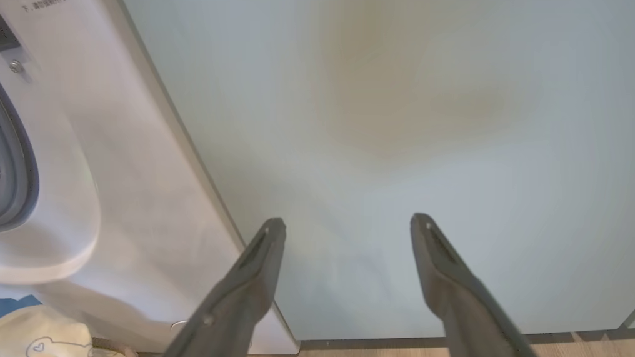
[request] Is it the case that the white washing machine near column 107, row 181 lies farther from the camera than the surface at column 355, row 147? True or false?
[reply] true
